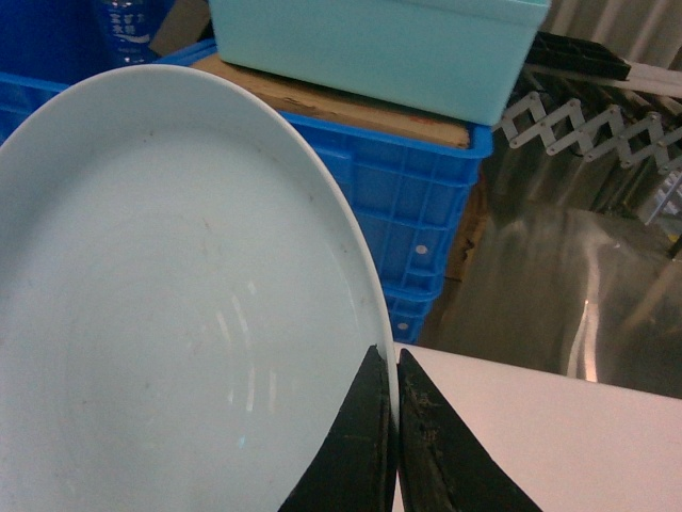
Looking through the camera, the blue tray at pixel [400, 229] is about 40.3 centimeters away.
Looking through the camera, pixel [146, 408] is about 13.4 centimeters away.
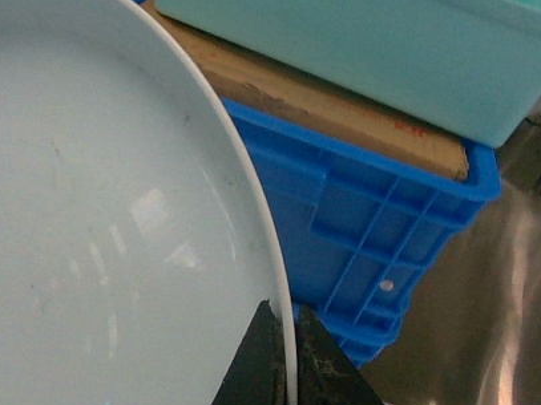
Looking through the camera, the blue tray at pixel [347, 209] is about 38.0 centimeters away.
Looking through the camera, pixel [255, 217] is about 9.7 centimeters away.
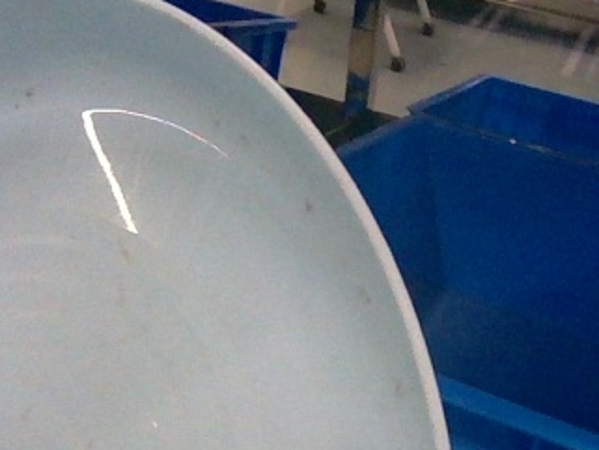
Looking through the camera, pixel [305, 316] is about 11.1 centimeters away.
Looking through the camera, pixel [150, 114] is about 12.9 centimeters away.
